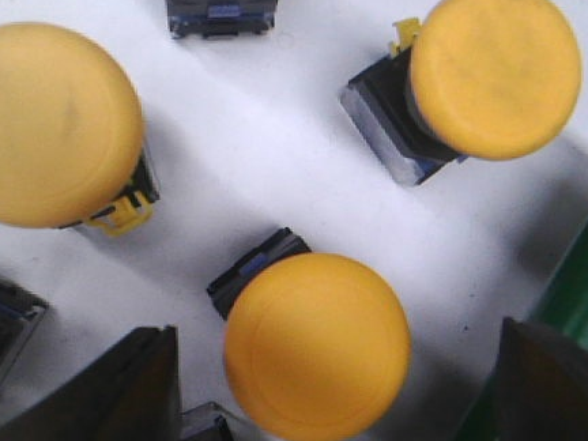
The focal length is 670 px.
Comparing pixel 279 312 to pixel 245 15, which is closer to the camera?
pixel 279 312

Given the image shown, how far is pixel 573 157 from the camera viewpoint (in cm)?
22.2

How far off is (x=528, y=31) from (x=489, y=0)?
0.011 meters

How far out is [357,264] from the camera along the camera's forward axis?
0.138 meters

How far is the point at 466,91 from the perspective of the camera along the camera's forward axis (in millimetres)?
138

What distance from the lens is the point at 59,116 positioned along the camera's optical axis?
128mm

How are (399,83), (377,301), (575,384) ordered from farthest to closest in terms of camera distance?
(399,83)
(377,301)
(575,384)

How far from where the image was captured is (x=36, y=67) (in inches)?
5.02

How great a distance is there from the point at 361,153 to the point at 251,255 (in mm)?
49

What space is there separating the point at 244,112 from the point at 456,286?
0.089 m

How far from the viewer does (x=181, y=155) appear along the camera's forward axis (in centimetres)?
20.5

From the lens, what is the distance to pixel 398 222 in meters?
0.214

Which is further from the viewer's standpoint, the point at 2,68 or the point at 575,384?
the point at 2,68

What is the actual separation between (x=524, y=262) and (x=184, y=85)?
0.408 feet

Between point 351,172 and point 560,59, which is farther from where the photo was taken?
point 351,172

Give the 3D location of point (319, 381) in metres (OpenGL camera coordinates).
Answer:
(0.005, -0.032, -0.134)

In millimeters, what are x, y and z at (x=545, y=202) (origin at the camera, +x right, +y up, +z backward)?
(85, 6, -221)

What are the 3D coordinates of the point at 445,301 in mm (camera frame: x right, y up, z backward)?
(50, -27, -216)

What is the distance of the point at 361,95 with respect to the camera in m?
0.189

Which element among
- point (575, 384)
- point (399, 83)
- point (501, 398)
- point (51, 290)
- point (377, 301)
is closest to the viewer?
point (575, 384)

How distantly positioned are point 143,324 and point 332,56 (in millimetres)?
101

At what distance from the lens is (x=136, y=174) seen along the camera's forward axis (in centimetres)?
16.9

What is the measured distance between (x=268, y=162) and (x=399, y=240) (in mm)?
49
